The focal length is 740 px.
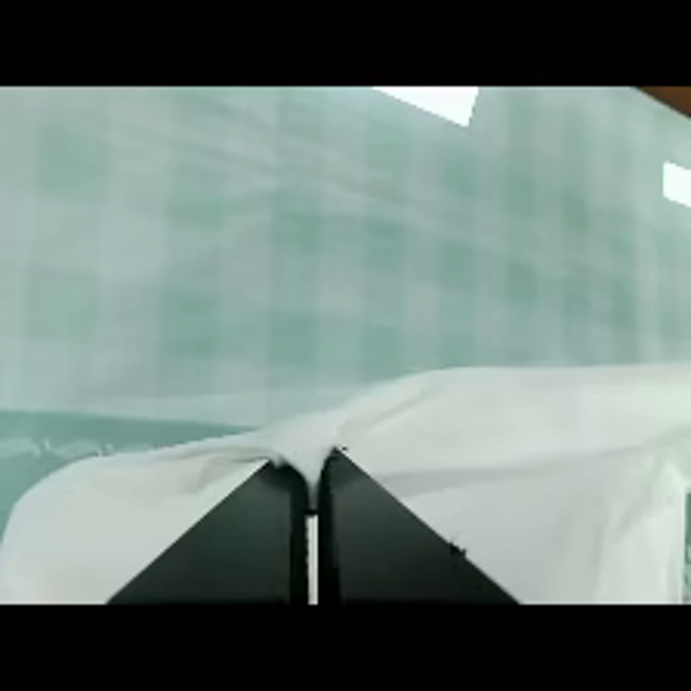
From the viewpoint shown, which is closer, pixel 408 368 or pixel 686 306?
pixel 408 368

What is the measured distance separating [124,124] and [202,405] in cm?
17.9

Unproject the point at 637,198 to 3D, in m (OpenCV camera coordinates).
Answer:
(0.330, -0.166, 0.774)

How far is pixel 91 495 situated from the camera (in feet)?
1.37

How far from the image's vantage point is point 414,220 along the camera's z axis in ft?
1.92

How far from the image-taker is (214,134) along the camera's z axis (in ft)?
1.60

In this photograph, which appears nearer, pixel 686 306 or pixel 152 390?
pixel 152 390

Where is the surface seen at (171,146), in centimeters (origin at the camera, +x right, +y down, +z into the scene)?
(-9.5, -13.4, 47.0)

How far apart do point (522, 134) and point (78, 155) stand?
1.356 feet

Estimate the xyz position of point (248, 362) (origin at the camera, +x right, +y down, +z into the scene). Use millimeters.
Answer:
(-48, 3, 486)

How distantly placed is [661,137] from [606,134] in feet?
0.34

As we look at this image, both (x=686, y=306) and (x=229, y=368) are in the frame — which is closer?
(x=229, y=368)

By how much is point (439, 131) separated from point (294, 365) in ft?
0.82

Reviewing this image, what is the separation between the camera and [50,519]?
40.3 cm

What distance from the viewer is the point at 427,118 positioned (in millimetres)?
604

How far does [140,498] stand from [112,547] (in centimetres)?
3.1

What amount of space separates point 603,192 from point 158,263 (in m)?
0.49

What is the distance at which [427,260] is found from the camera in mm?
588

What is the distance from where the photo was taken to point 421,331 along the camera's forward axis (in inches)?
22.72

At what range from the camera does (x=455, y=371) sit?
0.59 metres

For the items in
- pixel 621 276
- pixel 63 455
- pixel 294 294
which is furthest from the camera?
pixel 621 276

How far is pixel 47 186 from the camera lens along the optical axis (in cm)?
42.3

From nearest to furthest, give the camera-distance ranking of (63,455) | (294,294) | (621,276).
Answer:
(63,455)
(294,294)
(621,276)
